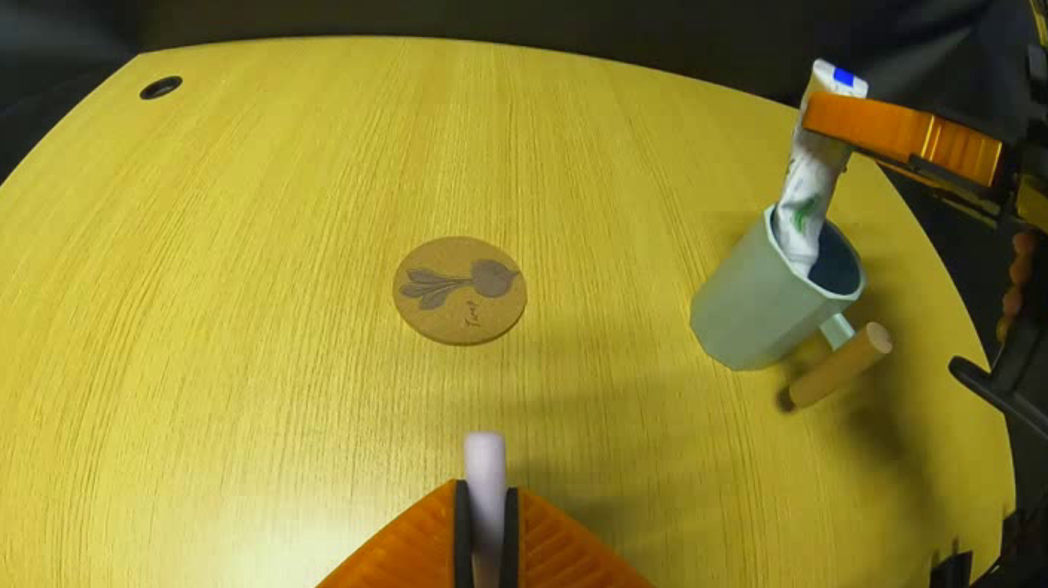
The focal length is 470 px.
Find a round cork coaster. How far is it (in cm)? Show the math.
Pixel: (457, 276)
Opposite edges: (401, 262), (518, 320)
Size in the image = √((518 − 401)² + (320 − 262)²) = 131 px
Physical size ≈ 9.2 cm
Depth = focal length × physical size / size in the image = 470 × 9.2 / 131 = 33.0 cm
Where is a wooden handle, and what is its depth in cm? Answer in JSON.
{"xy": [867, 348], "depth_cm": 20.7}
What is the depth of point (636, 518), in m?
0.24
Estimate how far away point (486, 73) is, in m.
0.51
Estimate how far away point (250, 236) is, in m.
0.31
